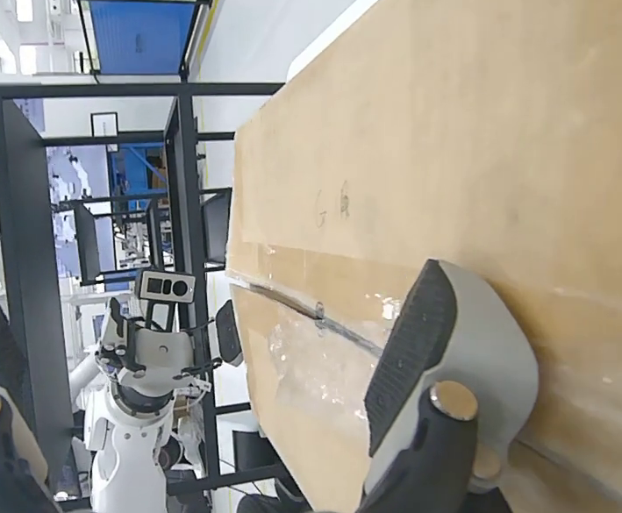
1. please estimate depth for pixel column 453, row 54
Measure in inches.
4.4 in.
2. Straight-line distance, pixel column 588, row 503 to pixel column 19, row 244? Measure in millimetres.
It comes to 801 mm.
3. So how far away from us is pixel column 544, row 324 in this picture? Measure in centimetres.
Roughly 8.9 cm from the viewpoint.
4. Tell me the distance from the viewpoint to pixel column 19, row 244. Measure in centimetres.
I'd estimate 65.9 cm.
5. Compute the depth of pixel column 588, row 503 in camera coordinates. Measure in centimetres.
Around 8.6 cm.
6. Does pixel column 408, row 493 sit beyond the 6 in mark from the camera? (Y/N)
N.
